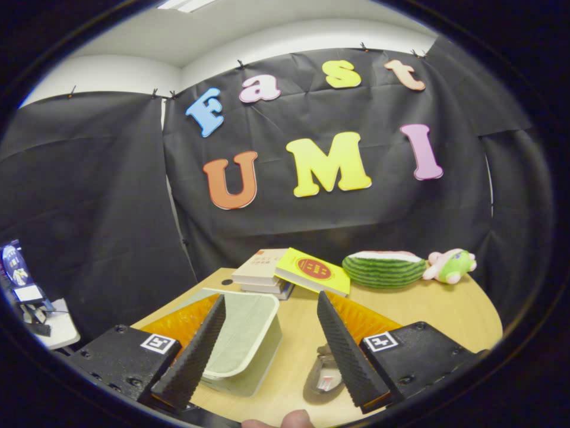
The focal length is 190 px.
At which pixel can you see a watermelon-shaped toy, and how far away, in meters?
(383, 268), 0.516 meters

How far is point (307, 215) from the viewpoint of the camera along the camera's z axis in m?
0.857

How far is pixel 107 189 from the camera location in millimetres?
634

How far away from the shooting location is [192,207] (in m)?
0.987

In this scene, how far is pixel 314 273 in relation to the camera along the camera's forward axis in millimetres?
599

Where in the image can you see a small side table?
(53, 327)

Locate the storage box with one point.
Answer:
(246, 342)

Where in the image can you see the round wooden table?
(436, 309)

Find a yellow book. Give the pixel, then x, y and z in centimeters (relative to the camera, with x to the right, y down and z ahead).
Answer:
[313, 271], at (9.7, 22.0, 60.8)

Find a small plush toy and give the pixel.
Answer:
(451, 266)

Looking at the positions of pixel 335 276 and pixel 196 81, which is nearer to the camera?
pixel 335 276

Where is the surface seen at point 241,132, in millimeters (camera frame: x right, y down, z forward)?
(-208, -471, 861)

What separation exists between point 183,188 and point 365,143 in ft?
3.198

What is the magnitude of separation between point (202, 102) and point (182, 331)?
1232 millimetres

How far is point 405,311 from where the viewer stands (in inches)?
15.51

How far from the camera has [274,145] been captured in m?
0.834

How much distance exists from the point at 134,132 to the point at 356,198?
4.096 feet

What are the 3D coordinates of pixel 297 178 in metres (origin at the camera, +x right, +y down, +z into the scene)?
(0.055, -0.182, 0.836)

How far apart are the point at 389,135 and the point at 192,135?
1.049 m

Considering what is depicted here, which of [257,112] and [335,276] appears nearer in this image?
[335,276]

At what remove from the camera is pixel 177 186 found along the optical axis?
974 mm

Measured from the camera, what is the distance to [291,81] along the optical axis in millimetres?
737
